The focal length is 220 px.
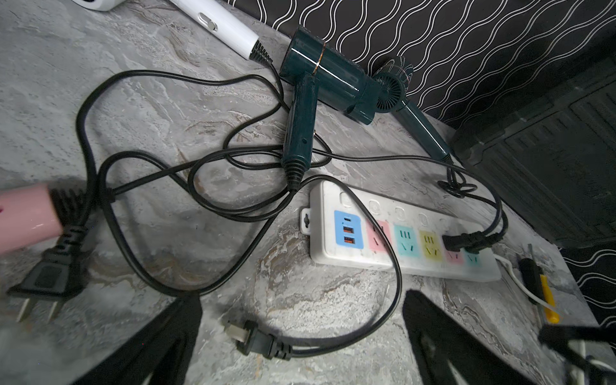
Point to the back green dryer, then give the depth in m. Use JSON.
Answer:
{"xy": [421, 128], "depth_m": 0.396}

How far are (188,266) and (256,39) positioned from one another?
0.872 ft

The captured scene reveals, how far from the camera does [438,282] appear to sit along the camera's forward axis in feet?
0.955

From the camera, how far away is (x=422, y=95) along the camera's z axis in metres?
0.528

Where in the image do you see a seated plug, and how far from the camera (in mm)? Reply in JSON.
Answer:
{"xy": [462, 241], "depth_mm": 280}

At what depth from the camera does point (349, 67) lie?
0.989 ft

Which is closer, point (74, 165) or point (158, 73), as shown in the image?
point (74, 165)

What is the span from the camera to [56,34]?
20.1 centimetres

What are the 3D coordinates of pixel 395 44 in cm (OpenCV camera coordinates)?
(18.7, -26.1, 43.7)

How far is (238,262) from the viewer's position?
18.6 cm

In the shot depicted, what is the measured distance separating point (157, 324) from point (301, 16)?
466 millimetres

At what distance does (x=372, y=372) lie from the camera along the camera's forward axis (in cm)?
20.1

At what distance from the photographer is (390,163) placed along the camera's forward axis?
1.174ft

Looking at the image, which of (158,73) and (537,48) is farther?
(537,48)

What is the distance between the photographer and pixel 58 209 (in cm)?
13.9

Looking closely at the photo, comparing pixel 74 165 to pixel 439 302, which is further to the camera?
pixel 439 302

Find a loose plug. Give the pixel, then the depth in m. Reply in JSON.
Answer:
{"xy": [254, 340], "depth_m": 0.149}

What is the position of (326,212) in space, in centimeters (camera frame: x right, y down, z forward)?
(2.3, 2.9, 21.9)

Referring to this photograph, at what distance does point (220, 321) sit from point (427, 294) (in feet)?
0.810

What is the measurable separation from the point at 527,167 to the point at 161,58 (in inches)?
24.62

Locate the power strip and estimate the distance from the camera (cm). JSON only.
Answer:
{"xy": [400, 233], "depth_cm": 25.4}
